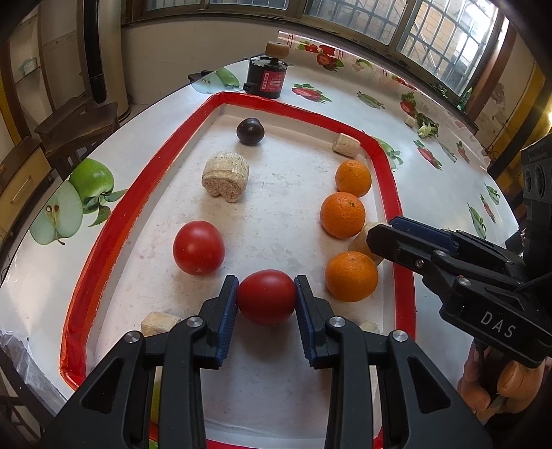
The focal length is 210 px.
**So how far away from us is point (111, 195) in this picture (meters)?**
Estimated at 0.143 meters.

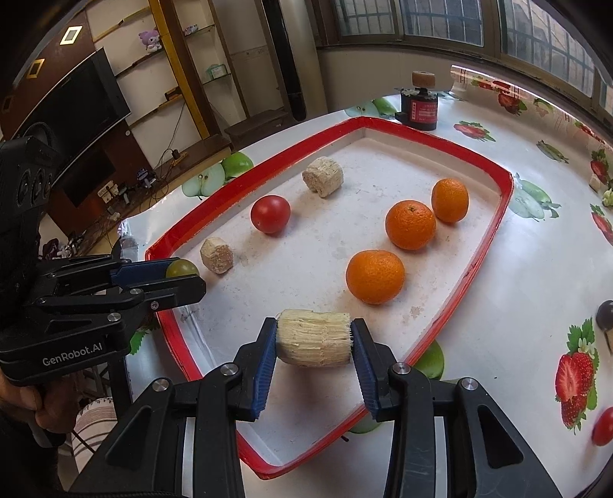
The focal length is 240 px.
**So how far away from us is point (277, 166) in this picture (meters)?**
Estimated at 0.228 meters.

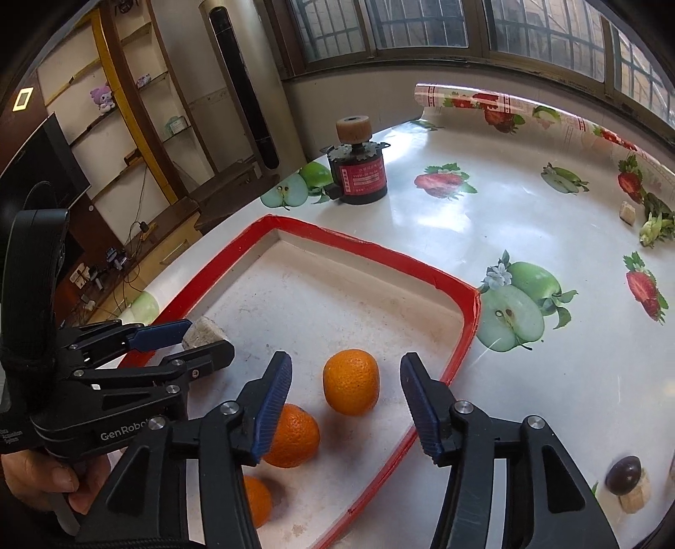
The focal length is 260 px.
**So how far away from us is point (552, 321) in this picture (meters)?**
Estimated at 0.141 meters.

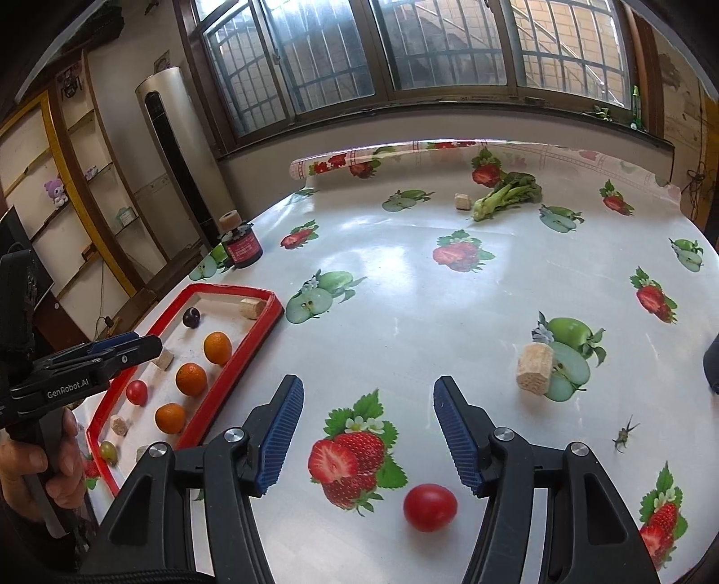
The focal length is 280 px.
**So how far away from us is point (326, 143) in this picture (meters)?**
Estimated at 1.325 meters.

